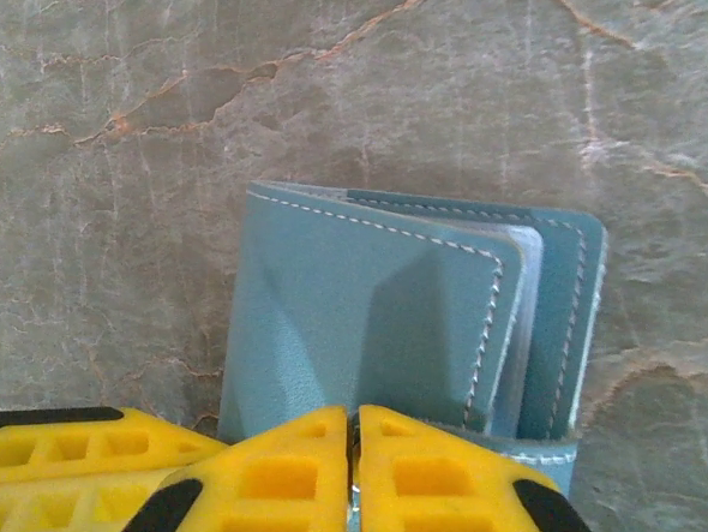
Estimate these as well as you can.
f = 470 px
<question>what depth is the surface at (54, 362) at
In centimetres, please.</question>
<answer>Around 18.7 centimetres.</answer>
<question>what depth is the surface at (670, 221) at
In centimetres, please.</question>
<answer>Around 8.4 centimetres.</answer>
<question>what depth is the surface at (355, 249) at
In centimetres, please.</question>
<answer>Around 9.6 centimetres.</answer>
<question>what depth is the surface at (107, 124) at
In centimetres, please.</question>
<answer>Around 16.5 centimetres.</answer>
